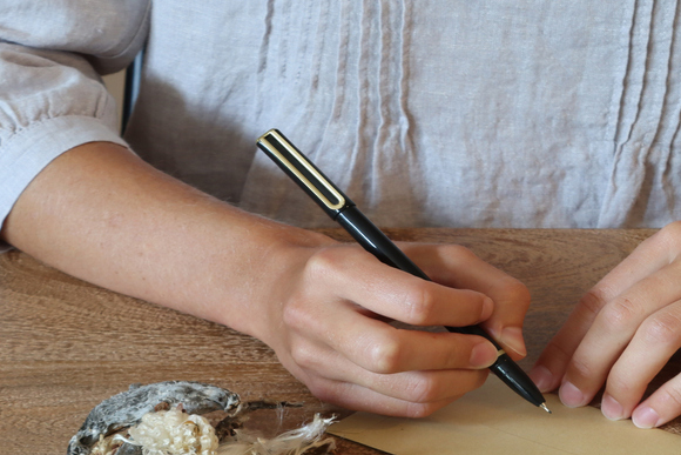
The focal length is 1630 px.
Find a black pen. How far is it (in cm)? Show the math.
Location: (382, 246)
Edge pixels: (264, 134), (550, 412)
Size in the image = √((550 − 264)² + (412 − 134)²) = 399 px
Physical size ≈ 14.0 cm
Depth = focal length × physical size / size in the image = 1630 × 14.0 / 399 = 57.2 cm
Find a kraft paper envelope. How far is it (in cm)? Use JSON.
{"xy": [539, 452], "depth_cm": 55.2}
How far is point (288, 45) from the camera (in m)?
0.69
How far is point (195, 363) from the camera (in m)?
0.59
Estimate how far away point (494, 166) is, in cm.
72.9
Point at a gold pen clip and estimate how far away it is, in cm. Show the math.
Location: (301, 169)
Edge pixels: (261, 135), (344, 206)
Size in the image = √((344 − 261)² + (206 − 135)²) = 109 px
Physical size ≈ 3.8 cm
Depth = focal length × physical size / size in the image = 1630 × 3.8 / 109 = 56.8 cm
